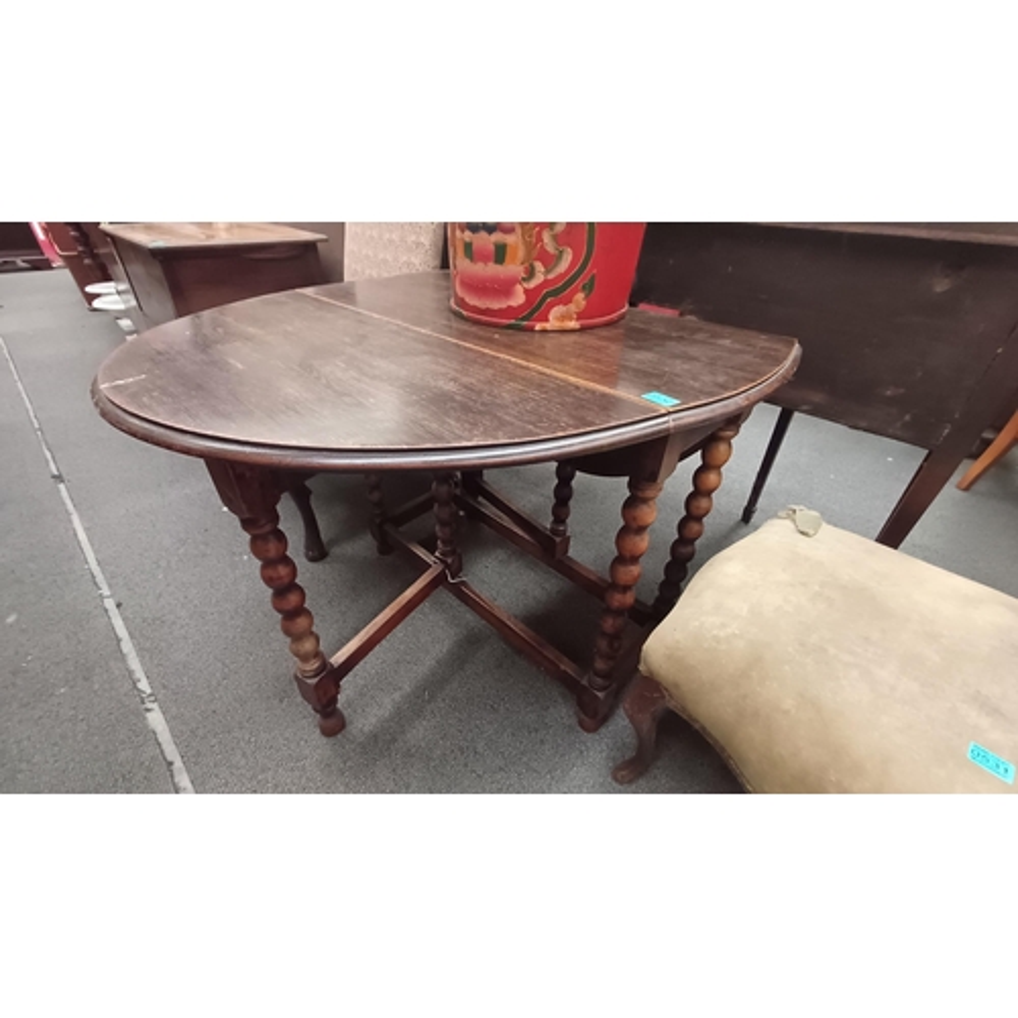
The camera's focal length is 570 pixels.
Operator: Compute the depth of the oval table top at (422, 383) in camera coordinates. Measure in cm.
Robot: The oval table top at (422, 383) sits about 86.7 centimeters away.
